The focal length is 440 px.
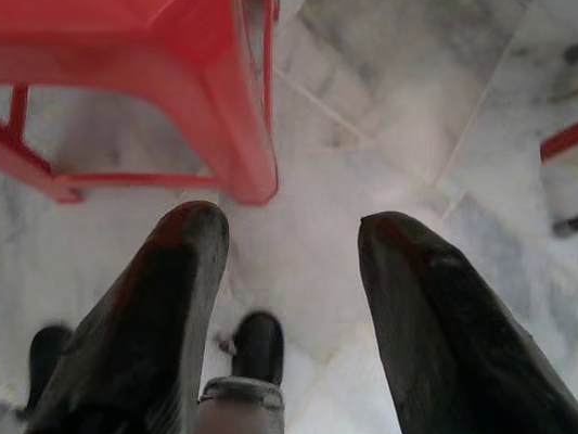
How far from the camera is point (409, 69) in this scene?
2.245ft

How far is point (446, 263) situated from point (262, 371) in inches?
22.21

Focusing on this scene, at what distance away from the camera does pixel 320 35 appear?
0.681 metres

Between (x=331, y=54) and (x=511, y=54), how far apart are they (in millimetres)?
288

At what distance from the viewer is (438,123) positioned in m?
0.681

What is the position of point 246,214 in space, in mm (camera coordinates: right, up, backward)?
(-65, 5, -655)

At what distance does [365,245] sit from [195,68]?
0.552 ft

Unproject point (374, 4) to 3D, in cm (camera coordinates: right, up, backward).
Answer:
(13.5, 33.7, -69.0)

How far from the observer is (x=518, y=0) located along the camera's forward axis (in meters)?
0.711

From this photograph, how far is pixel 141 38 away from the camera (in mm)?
207

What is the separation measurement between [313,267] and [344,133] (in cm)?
20.7

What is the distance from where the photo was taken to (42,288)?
636 millimetres

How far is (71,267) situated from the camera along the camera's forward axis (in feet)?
2.099

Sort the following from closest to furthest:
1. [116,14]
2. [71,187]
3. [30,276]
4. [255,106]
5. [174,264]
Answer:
[174,264] → [116,14] → [255,106] → [71,187] → [30,276]

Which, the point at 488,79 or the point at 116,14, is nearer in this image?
the point at 116,14

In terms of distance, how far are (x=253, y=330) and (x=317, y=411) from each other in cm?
15.2

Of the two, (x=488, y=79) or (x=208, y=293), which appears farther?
(x=488, y=79)

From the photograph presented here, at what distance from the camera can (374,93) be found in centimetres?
67.8

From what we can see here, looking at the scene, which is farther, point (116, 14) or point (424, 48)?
point (424, 48)

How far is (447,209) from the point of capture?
2.213ft

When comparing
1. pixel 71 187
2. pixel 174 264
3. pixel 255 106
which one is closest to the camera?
pixel 174 264

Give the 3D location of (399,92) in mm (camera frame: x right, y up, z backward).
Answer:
(169, 192, -681)

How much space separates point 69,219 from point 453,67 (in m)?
0.634
